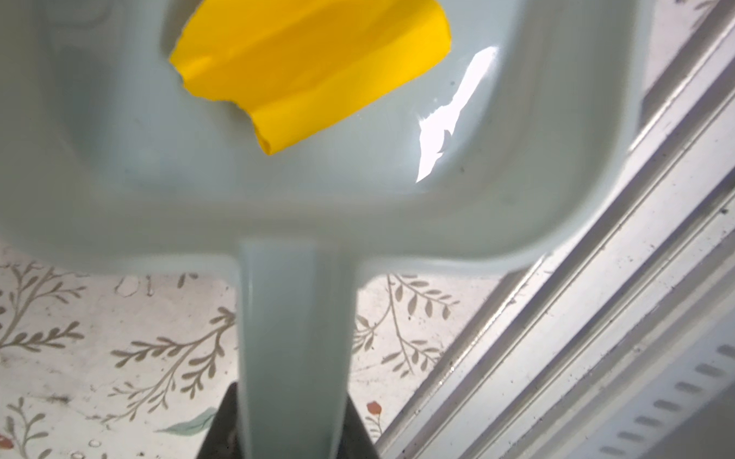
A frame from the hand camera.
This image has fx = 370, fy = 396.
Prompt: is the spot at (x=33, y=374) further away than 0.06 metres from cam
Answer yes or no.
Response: Yes.

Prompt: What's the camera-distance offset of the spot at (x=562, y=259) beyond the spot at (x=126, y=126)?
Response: 0.076 metres.

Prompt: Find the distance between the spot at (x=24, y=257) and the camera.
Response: 0.095 metres.

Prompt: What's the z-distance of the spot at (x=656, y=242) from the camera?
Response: 0.156 metres.

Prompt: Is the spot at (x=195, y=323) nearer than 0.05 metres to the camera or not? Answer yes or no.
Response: No.

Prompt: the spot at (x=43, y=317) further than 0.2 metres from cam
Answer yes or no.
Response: No.

